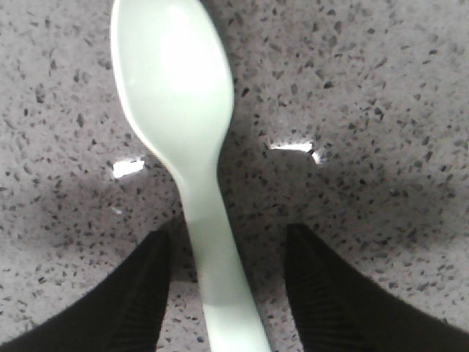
How far is the spoon laterally from where the fingertips are? Reply in plain English.
Roughly 0.6in left for the spoon.
Along the gripper frame's vertical axis, how far is the spoon from where the gripper points? Reply in plain English.
I'd say 2.3in up.
what depth is the spoon at
Reply in plain English.
About 4.0in.
